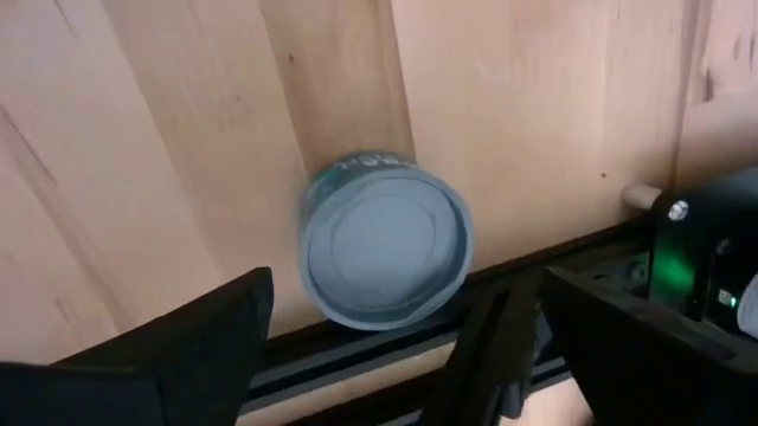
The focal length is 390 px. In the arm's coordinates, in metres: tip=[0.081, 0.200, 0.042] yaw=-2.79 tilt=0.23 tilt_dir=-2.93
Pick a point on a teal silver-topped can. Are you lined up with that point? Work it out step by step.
Teal silver-topped can: pixel (385, 241)
Spot straight below the gripper: (390, 241)
Offset right in the image ≈ -0.001 m
Offset up in the image ≈ -0.001 m
Image right, in the arm's axes = (cos(yaw), sin(yaw)) = (cos(-2.79), sin(-2.79)) = (-0.939, -0.344)
Image up, in the arm's axes = (-sin(yaw), cos(yaw)) = (0.344, -0.939)
Move = offset right * image right + offset up * image up = -0.001 * (-0.939, -0.344) + (-0.001) * (0.344, -0.939) = (0.001, 0.001) m
New position = tip + move = (0.081, 0.200) + (0.001, 0.001) = (0.082, 0.201) m
Length of the move = sqrt(0.001^2 + 0.001^2) = 0.001 m
Lined up (within 0.02 m)? 0.001 < 0.02, so yes
